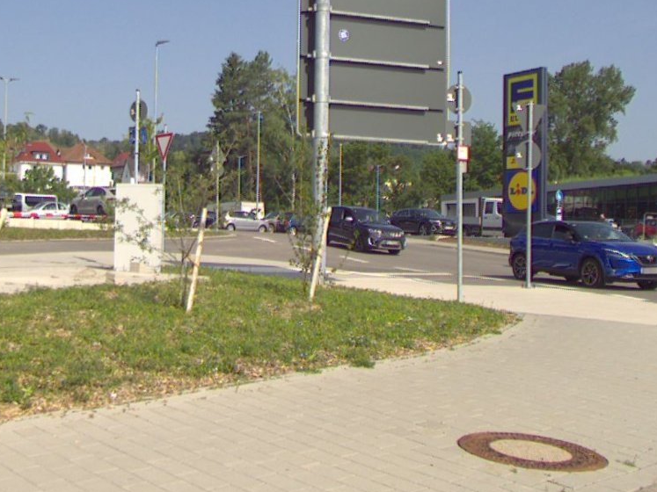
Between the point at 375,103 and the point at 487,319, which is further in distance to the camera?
the point at 375,103

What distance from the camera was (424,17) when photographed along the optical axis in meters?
16.5

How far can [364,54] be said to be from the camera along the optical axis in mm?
16101

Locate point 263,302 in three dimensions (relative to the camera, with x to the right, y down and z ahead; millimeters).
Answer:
(-804, 661, 10636)

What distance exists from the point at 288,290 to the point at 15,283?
11.8 ft

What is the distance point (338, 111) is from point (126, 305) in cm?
776

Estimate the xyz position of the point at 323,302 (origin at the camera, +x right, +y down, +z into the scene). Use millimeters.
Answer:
(-99, 667, 11026)

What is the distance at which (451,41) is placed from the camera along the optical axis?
1689 cm

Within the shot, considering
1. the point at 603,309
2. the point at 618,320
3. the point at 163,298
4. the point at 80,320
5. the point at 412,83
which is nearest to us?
the point at 80,320

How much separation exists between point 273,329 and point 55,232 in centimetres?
2335

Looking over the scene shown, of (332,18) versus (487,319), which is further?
(332,18)

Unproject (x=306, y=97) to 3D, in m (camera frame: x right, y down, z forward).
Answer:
(-0.40, -2.52, 15.51)

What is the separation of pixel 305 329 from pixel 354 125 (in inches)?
317

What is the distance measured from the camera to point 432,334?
29.6ft

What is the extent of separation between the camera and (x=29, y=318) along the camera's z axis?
25.2 ft

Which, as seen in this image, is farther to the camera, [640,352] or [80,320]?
[640,352]

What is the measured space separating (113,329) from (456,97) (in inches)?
273

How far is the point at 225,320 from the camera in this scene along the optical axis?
8.88m

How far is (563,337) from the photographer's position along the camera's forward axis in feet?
31.5

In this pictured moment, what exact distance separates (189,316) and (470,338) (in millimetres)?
2759

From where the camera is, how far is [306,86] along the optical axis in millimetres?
15578

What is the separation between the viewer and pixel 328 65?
1535cm

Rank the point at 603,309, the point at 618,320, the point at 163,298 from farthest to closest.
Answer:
1. the point at 603,309
2. the point at 618,320
3. the point at 163,298
